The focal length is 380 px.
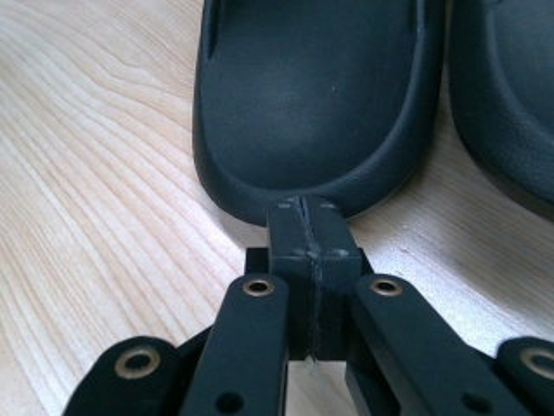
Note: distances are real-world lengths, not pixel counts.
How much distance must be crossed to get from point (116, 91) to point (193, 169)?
7.8 cm

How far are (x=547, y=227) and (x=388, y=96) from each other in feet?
0.218

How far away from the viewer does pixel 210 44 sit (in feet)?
0.515

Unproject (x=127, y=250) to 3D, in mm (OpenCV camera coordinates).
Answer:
(-60, 17, 148)

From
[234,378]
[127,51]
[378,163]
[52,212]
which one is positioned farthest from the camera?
[127,51]

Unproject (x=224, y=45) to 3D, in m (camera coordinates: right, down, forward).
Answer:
(-0.022, -0.068, 0.156)

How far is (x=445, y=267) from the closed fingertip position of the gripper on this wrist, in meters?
0.049

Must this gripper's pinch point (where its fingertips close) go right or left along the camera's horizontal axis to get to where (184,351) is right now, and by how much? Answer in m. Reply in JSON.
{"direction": "left", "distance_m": 0.023}

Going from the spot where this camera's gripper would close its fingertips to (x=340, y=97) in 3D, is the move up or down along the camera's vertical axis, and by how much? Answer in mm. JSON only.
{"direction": "up", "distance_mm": 42}

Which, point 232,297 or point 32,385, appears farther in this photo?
point 32,385

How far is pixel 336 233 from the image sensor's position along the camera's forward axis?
0.274 feet

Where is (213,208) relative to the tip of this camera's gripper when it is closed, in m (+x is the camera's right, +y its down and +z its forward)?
(-0.032, -0.006, 0.037)

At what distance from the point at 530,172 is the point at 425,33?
65mm

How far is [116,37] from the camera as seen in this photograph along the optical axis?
225 millimetres

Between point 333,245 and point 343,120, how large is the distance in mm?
50

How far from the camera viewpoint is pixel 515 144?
86 millimetres

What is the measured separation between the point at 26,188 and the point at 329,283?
168mm

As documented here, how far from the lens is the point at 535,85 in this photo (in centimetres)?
9.2

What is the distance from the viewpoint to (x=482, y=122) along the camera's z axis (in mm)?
93

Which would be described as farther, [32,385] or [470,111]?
[32,385]

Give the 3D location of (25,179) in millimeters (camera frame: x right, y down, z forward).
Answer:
(-124, -14, 181)

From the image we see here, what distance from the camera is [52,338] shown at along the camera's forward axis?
13.6cm

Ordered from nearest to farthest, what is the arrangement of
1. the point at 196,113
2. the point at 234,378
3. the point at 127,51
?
the point at 234,378, the point at 196,113, the point at 127,51

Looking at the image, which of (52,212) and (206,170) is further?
(52,212)

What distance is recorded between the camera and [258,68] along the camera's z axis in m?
0.146

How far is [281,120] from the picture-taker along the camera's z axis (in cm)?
12.8

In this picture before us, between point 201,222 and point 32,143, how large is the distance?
117mm
